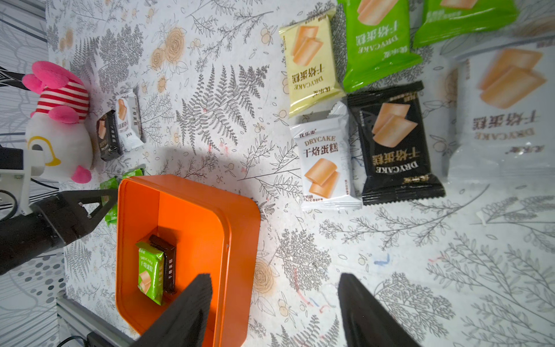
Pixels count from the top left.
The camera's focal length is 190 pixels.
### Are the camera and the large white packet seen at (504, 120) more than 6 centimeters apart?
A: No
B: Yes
B

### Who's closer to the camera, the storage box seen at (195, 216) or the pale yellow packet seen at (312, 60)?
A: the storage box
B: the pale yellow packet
B

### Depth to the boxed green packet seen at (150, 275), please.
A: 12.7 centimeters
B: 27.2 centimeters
B

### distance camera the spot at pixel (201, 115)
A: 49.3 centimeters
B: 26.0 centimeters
B

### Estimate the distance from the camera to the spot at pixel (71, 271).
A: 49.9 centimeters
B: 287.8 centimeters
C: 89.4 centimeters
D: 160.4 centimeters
A

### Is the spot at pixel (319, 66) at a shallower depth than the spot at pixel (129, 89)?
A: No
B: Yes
B

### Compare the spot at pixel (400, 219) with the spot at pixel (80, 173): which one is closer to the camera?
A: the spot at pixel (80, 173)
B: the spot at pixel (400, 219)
B

